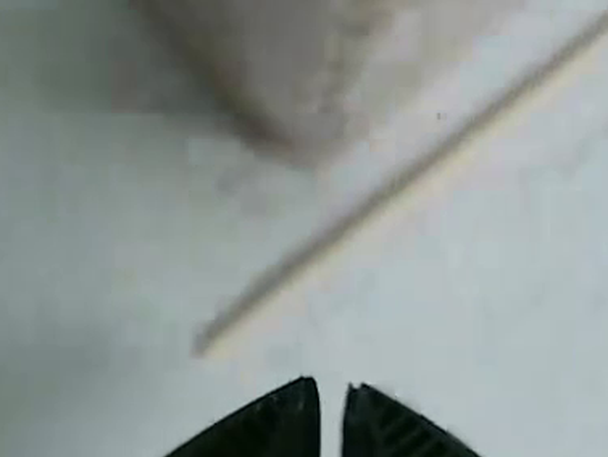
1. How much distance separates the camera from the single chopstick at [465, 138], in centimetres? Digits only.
18.7
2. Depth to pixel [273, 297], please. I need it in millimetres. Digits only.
188
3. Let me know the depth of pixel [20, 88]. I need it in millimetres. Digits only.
183
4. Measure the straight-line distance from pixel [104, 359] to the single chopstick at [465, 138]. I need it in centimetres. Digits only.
10.8
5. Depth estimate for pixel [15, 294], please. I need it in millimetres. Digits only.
185
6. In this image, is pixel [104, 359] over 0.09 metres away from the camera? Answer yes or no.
Yes.
